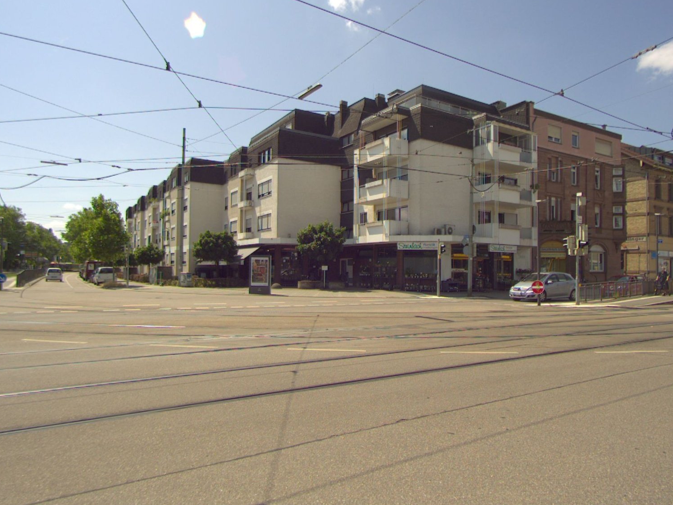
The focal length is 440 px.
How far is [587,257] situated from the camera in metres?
42.2

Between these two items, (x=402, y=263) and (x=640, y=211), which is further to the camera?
(x=640, y=211)

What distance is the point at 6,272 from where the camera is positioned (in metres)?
27.5

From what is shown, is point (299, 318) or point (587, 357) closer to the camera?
point (587, 357)

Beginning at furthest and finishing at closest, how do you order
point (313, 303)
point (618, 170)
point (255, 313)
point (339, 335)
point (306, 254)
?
point (618, 170)
point (306, 254)
point (313, 303)
point (255, 313)
point (339, 335)

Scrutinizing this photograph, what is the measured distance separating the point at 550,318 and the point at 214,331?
34.1ft

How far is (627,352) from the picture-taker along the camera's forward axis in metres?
8.27

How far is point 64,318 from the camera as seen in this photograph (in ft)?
39.3

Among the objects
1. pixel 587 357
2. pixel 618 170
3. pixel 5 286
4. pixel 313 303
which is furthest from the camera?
pixel 618 170

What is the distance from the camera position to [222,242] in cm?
3402

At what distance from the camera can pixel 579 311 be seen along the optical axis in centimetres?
1636

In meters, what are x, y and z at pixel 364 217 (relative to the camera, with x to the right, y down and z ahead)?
(2.26, -2.72, 35.25)

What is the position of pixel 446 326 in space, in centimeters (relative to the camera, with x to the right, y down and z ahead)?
(288, 186, 1177)

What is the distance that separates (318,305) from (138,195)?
6113 cm

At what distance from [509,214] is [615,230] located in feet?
50.2

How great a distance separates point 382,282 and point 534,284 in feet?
43.8

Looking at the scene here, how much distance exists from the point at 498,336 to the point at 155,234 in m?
56.5

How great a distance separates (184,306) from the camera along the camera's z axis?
16.4 m

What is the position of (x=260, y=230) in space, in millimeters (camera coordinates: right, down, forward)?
(-6616, -1861, 37925)

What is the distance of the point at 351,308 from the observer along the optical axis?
16252 mm

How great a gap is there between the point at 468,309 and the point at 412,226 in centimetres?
1500

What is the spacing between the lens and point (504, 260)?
3659 centimetres
